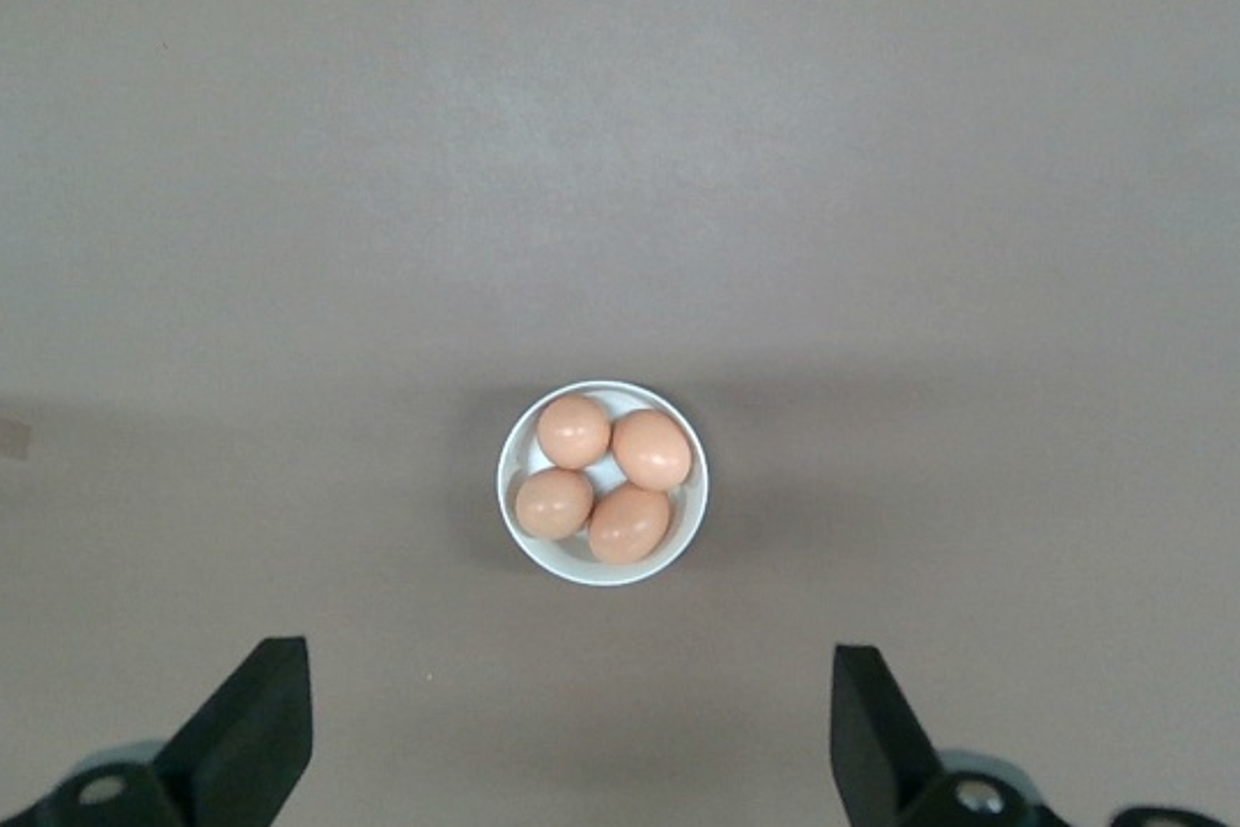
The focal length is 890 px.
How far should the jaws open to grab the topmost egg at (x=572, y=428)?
4.1 centimeters

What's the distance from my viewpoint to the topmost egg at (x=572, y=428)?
49.4 centimeters

